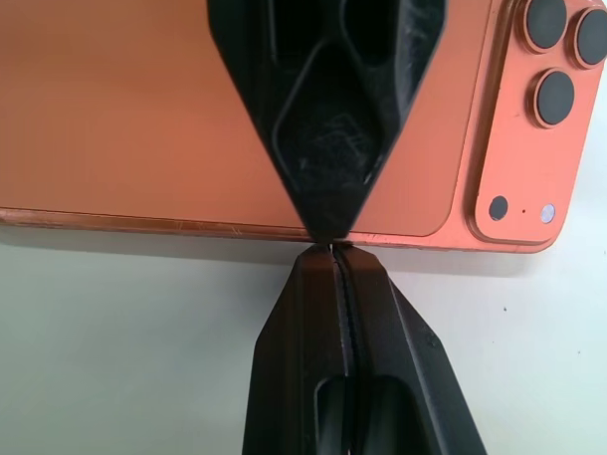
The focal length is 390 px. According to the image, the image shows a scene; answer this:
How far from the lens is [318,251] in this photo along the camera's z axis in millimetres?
80

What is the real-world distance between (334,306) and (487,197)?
2.85 inches

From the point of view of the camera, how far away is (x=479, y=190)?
0.115 meters

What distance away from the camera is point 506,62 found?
0.109 meters

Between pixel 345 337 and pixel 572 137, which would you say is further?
pixel 572 137

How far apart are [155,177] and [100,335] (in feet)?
0.133

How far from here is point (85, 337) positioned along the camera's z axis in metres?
0.091

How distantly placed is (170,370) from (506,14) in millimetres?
130

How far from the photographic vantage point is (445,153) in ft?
0.370

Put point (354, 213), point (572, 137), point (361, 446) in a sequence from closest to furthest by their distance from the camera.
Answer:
point (361, 446)
point (354, 213)
point (572, 137)

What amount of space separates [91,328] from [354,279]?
6.4cm

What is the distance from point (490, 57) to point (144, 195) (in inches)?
3.89

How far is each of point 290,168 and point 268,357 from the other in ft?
0.105

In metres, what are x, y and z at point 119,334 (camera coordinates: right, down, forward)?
(-0.044, 0.026, 0.093)

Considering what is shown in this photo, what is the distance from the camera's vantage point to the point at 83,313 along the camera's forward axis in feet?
0.300

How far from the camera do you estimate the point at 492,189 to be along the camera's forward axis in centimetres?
11.6

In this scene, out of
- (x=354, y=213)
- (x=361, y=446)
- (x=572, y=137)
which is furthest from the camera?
(x=572, y=137)

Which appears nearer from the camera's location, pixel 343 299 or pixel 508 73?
pixel 343 299

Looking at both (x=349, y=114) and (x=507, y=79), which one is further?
(x=507, y=79)

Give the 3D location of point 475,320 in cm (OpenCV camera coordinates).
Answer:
(5.5, 3.0, 12.6)

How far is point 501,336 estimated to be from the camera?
0.129 m

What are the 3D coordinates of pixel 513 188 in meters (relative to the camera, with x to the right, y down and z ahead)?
(0.063, -0.012, 0.118)

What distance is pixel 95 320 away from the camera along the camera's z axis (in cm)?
9.2
